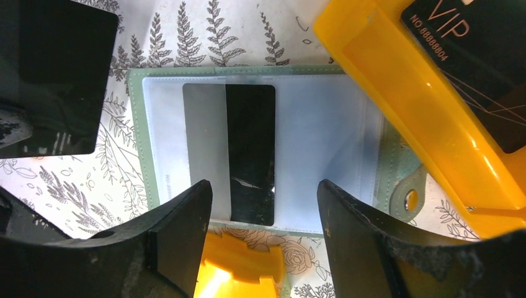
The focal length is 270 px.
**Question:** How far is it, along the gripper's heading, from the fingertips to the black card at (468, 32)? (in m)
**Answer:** Approximately 0.034 m.

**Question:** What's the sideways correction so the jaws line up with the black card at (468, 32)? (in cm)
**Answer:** 9.0 cm to the right.

